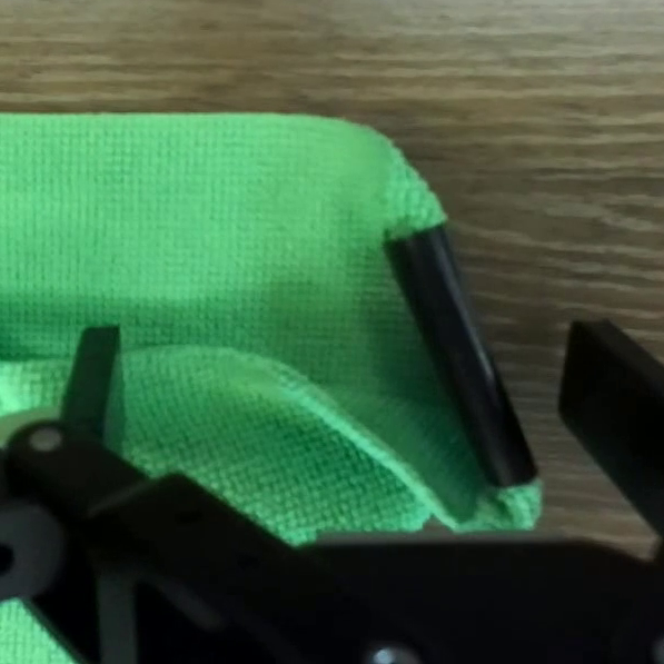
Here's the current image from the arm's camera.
Jaw opening for the black strip? I need it in mm.
Somewhere near 11 mm.
Tell me the distance from the camera to the black strip. I need it in mm.
I'd say 161 mm.
Give the true size of the black strip along its longest axis. I need it in mm.
54 mm, roughly.
